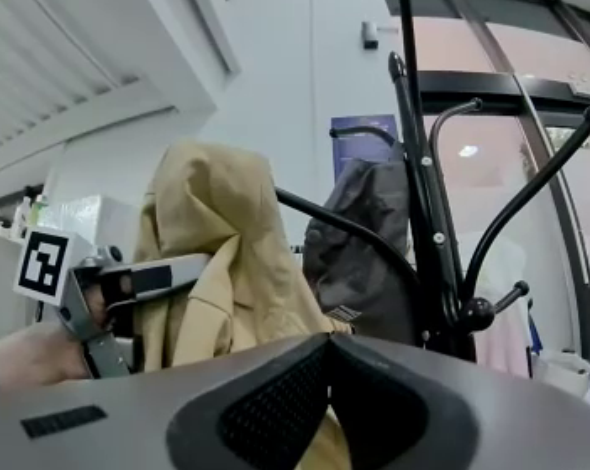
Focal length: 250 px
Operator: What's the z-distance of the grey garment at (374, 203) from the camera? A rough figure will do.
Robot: 29 centimetres.
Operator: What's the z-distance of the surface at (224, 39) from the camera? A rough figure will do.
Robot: 112 centimetres.
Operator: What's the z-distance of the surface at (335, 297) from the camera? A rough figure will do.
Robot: 29 centimetres.
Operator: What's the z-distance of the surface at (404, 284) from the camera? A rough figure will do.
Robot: 26 centimetres.
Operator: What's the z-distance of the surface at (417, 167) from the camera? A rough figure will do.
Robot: 27 centimetres.
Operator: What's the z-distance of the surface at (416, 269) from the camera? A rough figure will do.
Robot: 26 centimetres.
